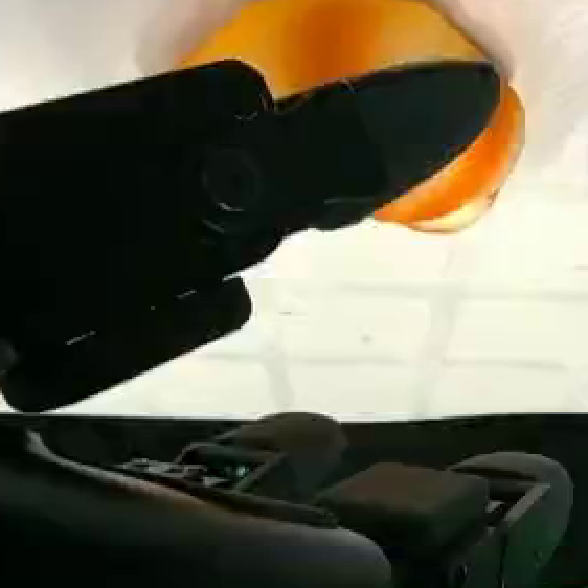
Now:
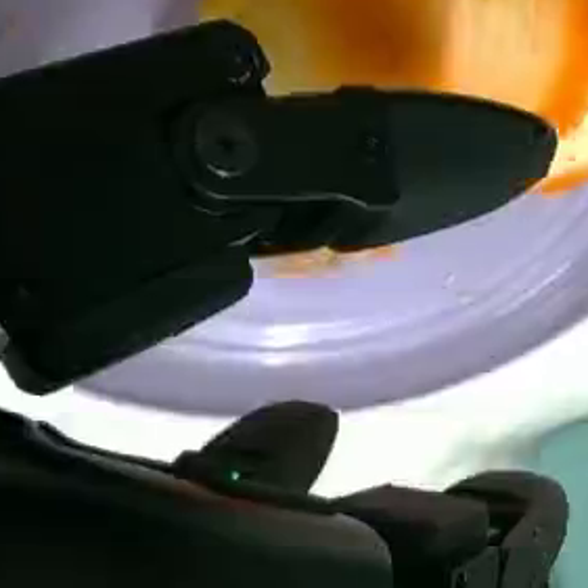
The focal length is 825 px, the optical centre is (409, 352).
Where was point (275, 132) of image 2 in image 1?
on the gripper
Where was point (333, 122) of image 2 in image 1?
on the gripper
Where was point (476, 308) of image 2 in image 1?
out of view
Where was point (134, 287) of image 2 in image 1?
on the gripper
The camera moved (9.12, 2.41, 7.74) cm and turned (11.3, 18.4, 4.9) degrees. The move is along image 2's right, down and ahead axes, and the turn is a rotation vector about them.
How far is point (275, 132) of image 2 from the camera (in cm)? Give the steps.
In image 1: it moves with the camera, so can't triangulate
Depth by eye ≈ 8.6 cm
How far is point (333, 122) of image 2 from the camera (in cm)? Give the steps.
In image 1: it moves with the camera, so can't triangulate
Depth by eye ≈ 9.1 cm
